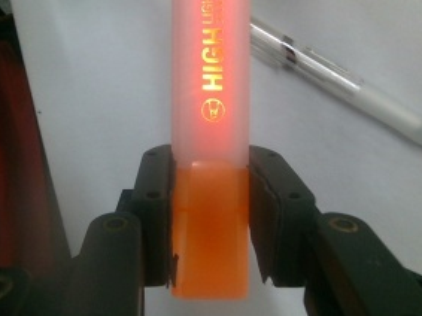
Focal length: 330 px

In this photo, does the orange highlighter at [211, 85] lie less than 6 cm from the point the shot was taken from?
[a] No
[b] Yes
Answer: a
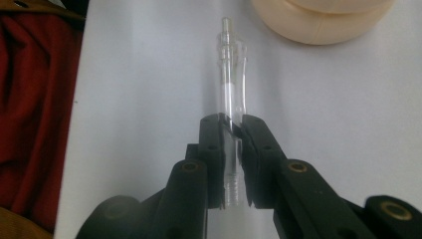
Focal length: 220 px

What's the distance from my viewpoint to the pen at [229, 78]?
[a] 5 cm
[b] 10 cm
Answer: b
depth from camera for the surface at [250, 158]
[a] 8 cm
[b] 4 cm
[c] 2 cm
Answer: a
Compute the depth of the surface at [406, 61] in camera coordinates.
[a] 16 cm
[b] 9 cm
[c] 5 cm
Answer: a
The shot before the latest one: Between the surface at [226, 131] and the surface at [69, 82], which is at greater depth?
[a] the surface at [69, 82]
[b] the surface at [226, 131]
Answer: a
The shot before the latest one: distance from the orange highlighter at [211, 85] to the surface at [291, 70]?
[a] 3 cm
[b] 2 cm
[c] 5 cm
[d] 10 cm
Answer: d
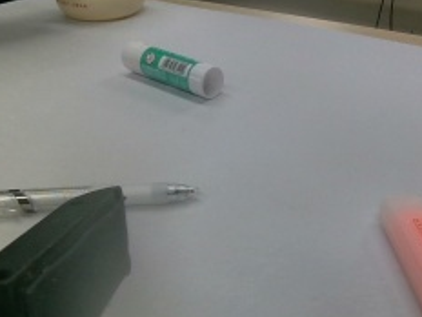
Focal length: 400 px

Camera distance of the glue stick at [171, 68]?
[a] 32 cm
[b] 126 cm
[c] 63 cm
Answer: a
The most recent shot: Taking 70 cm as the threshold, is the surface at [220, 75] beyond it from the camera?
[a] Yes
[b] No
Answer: b
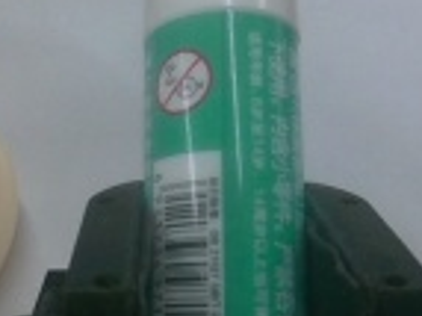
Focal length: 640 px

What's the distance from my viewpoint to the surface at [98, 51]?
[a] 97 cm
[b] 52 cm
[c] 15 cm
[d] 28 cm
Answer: d
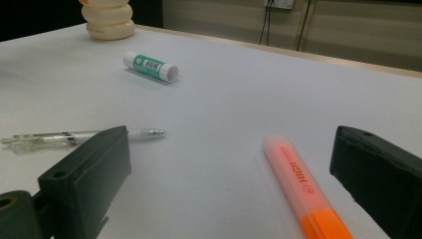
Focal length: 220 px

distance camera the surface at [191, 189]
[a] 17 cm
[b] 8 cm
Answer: a
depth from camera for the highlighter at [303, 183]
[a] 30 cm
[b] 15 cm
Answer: b
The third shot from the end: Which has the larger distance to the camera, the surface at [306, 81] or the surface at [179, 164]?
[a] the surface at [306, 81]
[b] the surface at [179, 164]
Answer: a
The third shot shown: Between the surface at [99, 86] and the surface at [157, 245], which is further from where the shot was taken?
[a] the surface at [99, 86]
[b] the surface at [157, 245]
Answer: a
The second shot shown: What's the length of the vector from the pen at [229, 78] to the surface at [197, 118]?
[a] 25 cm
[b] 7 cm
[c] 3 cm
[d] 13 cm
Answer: b
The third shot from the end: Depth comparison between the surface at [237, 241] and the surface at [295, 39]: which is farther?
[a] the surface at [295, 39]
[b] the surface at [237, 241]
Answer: a
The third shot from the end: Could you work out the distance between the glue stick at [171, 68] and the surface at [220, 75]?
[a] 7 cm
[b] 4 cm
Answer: b
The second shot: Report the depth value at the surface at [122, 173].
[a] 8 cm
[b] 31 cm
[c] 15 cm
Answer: c
